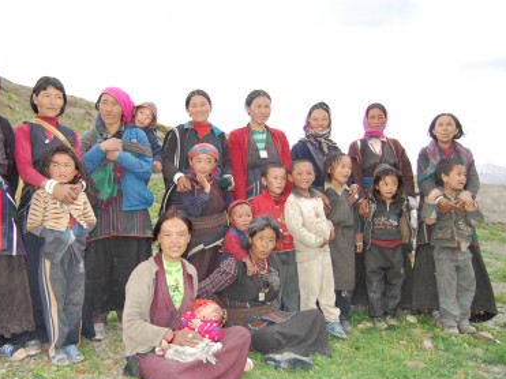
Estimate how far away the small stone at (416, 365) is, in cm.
505.7
